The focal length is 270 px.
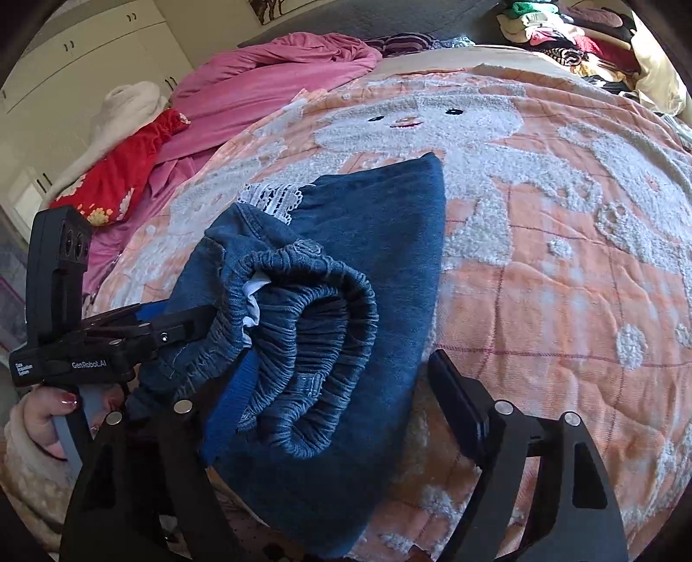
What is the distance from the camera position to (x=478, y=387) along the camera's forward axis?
0.262 ft

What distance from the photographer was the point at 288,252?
10.6 cm

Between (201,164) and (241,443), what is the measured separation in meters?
0.699

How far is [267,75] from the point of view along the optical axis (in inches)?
23.75

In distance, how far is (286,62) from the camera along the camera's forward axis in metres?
0.640

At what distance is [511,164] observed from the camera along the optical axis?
178 mm

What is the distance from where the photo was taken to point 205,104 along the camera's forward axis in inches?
21.11

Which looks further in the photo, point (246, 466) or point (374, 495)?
point (246, 466)

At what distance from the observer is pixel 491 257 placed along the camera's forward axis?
13.1 centimetres

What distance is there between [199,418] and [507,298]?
14.1 cm

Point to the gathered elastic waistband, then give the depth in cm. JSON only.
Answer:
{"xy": [312, 346], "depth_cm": 10.8}

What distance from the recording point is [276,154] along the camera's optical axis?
35.8 centimetres

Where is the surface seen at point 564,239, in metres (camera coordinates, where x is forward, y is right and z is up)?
(0.118, 0.134, 0.028)

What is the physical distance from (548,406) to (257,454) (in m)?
0.139

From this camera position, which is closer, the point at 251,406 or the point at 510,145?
the point at 251,406

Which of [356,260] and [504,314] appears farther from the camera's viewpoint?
[356,260]

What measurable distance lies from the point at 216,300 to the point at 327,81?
0.902 meters

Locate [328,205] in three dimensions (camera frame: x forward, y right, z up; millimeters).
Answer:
(176, -10, 54)

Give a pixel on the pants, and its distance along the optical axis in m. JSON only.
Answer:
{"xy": [381, 242], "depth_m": 0.142}

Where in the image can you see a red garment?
[126,173]
